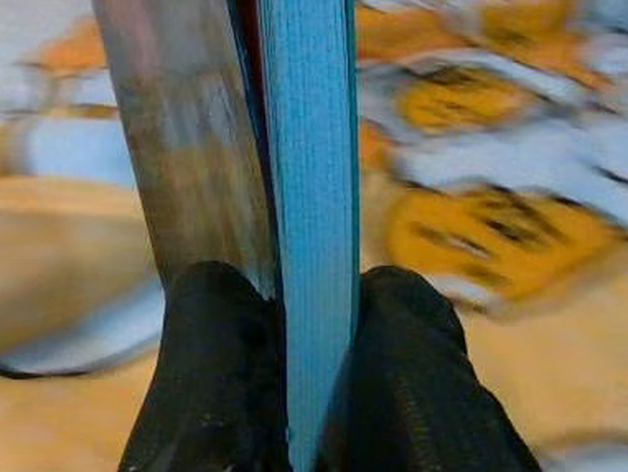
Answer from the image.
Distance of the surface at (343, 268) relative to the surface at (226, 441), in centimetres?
2.2 centimetres

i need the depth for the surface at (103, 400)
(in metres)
0.269 metres

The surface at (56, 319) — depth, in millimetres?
298 millimetres

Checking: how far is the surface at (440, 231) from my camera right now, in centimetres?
36.7 centimetres

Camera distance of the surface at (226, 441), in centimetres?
5.9 centimetres

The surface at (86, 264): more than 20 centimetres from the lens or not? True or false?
true

